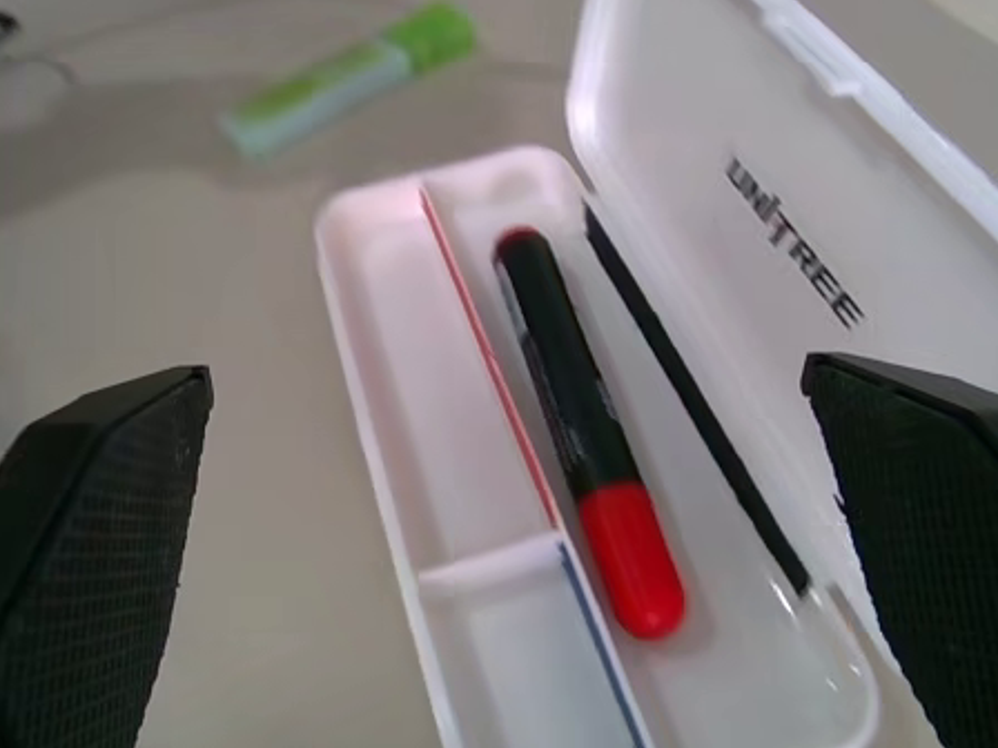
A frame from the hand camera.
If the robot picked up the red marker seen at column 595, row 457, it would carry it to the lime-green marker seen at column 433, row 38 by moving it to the left in the frame.
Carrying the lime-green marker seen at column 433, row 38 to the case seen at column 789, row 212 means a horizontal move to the right in the frame.
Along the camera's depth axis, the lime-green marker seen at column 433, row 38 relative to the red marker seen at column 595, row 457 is farther.
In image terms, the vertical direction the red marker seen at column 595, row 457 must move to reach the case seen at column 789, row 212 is up.
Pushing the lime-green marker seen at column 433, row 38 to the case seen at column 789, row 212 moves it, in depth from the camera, closer
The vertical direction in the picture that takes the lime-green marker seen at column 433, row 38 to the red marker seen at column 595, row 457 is down.
